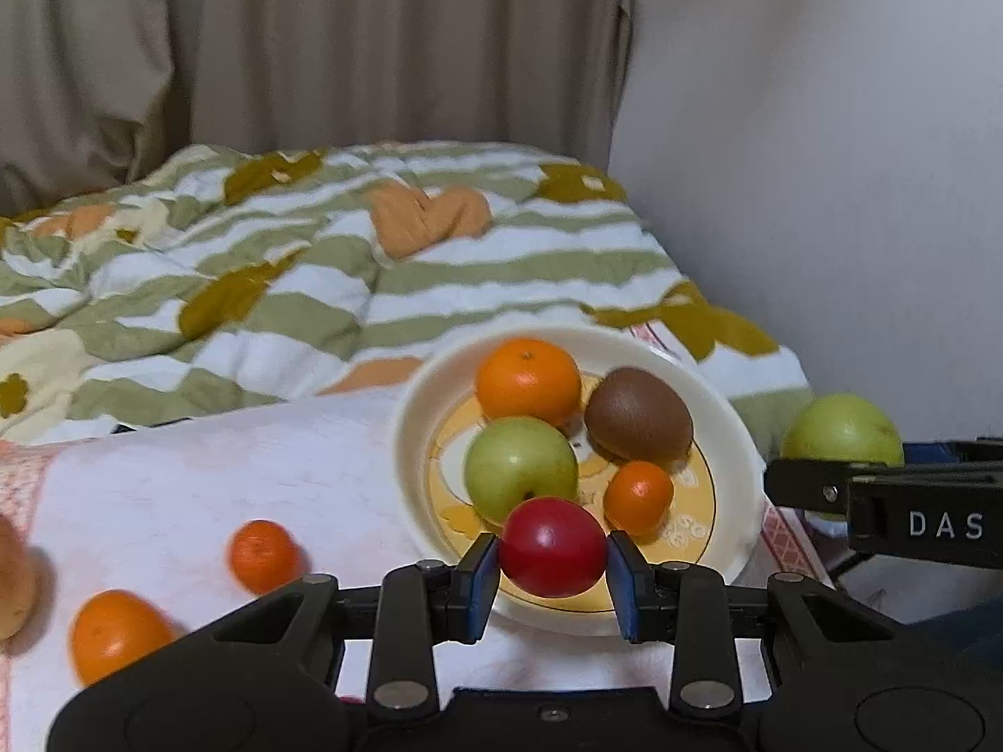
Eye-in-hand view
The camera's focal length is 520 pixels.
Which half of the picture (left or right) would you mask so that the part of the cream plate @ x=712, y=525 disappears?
right

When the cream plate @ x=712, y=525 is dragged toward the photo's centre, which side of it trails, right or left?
right

